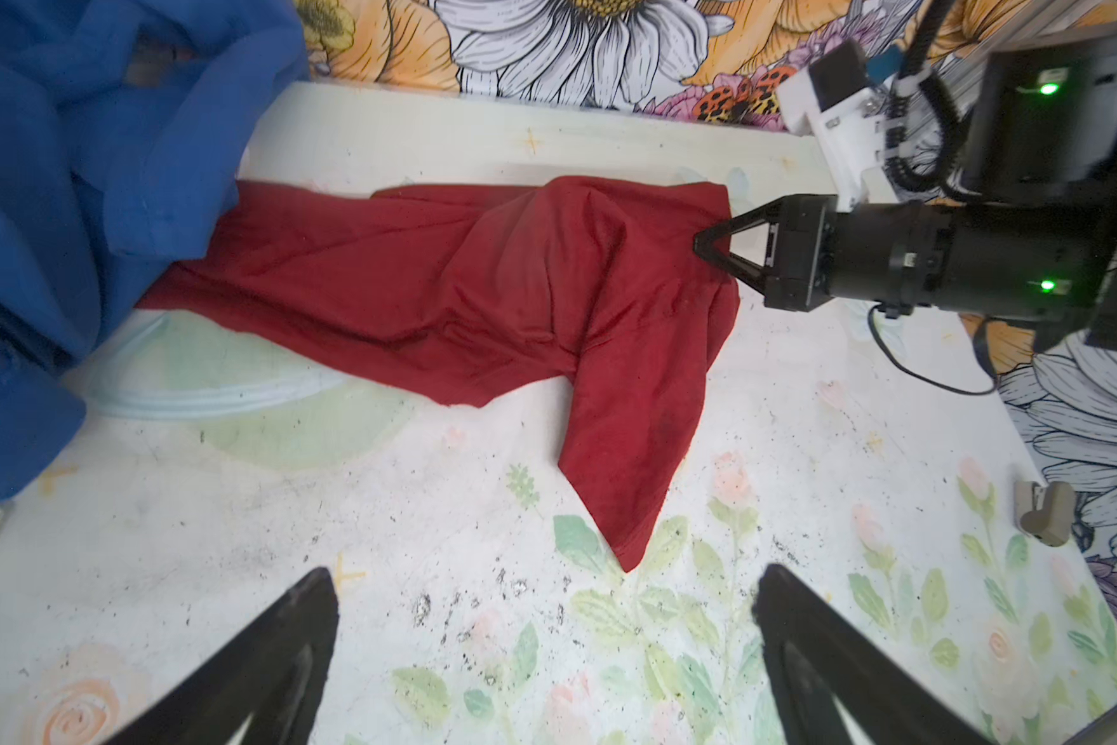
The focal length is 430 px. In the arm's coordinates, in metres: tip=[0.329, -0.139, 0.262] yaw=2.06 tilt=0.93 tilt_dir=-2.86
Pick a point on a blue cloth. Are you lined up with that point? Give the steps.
Blue cloth: at (97, 164)
Spot straight below the gripper: (456, 575)
Offset right in the image ≈ -0.258 m
Offset up in the image ≈ 0.229 m
Image right, in the arm's axes = (cos(yaw), sin(yaw)) = (cos(2.06), sin(2.06)) = (-0.470, 0.883)
Image up, in the arm's axes = (-sin(yaw), cos(yaw)) = (-0.883, -0.470)
Move = offset right * image right + offset up * image up = -0.258 * (-0.470, 0.883) + 0.229 * (-0.883, -0.470) = (-0.081, -0.335) m
Goal = tip + move = (0.329, -0.139) + (-0.081, -0.335) = (0.248, -0.474) m
Length of the move = sqrt((-0.081)^2 + (-0.335)^2) = 0.345 m
Lined up (within 0.02 m)? 0.345 >= 0.02, so no
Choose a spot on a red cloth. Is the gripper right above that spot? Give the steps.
Red cloth: at (457, 293)
Spot straight below the gripper: (456, 575)
Offset right in the image ≈ -0.021 m
Offset up in the image ≈ 0.193 m
Image right, in the arm's axes = (cos(yaw), sin(yaw)) = (cos(2.06), sin(2.06)) = (-0.470, 0.883)
Image up, in the arm's axes = (-sin(yaw), cos(yaw)) = (-0.883, -0.470)
Move = offset right * image right + offset up * image up = -0.021 * (-0.470, 0.883) + 0.193 * (-0.883, -0.470) = (-0.161, -0.109) m
Goal = tip + move = (0.329, -0.139) + (-0.161, -0.109) = (0.168, -0.248) m
Length of the move = sqrt((-0.161)^2 + (-0.109)^2) = 0.194 m
Lined up (within 0.02 m)? 0.194 >= 0.02, so no
